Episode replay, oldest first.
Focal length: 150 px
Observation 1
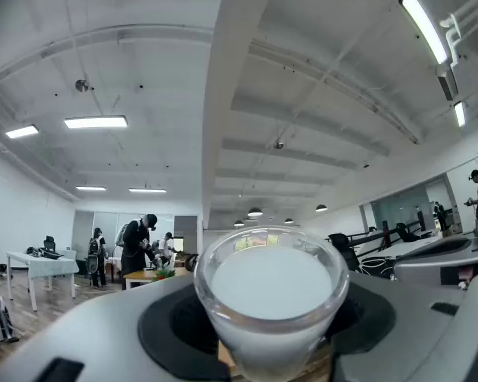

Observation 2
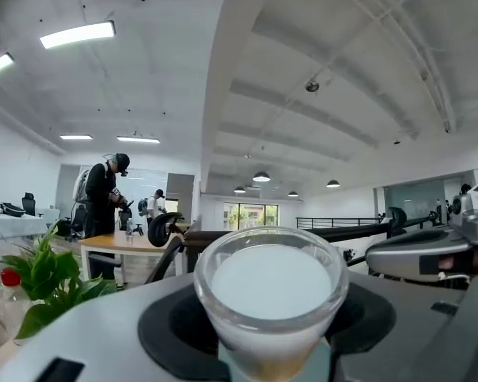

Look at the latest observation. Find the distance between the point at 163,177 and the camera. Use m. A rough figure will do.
5.2m
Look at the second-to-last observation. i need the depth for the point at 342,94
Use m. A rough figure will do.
2.3m
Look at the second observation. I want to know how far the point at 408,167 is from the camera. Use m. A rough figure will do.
3.4m
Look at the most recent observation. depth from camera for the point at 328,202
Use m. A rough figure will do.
6.8m
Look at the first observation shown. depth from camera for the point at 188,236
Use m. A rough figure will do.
6.2m
